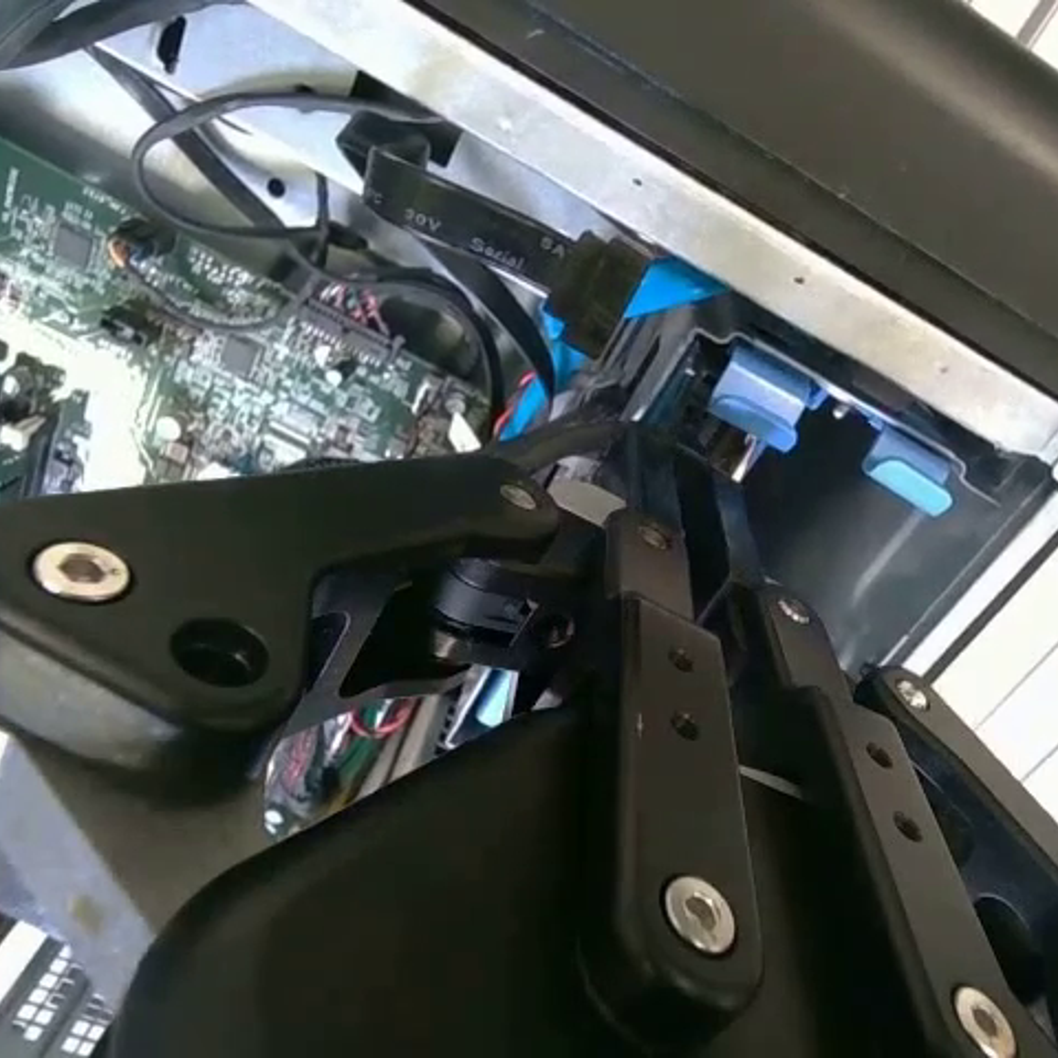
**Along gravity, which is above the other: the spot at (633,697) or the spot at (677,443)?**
the spot at (633,697)

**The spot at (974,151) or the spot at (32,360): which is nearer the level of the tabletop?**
the spot at (32,360)

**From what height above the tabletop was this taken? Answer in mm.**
296 millimeters

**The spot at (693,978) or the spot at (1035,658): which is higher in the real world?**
the spot at (693,978)

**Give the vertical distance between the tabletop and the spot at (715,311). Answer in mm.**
145 millimeters

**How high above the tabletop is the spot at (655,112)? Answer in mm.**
161 millimeters

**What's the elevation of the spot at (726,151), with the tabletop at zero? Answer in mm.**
161 millimeters

